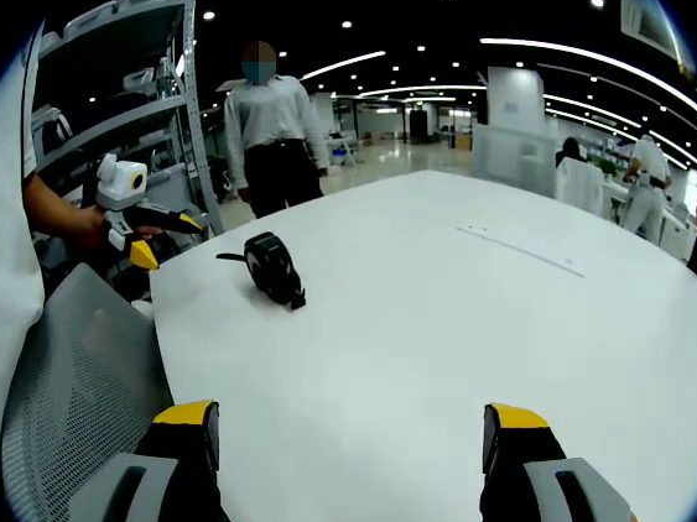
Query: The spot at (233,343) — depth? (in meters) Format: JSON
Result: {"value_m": 0.301}
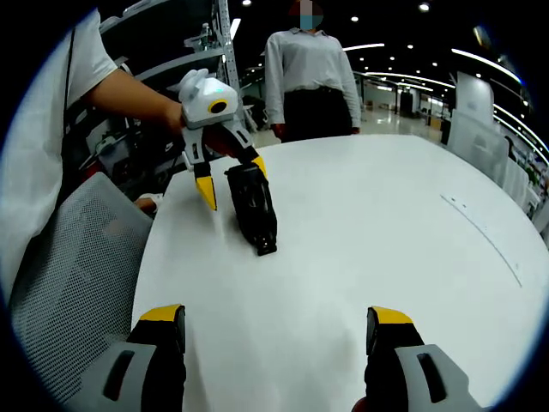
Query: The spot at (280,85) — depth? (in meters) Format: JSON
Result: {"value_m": 0.753}
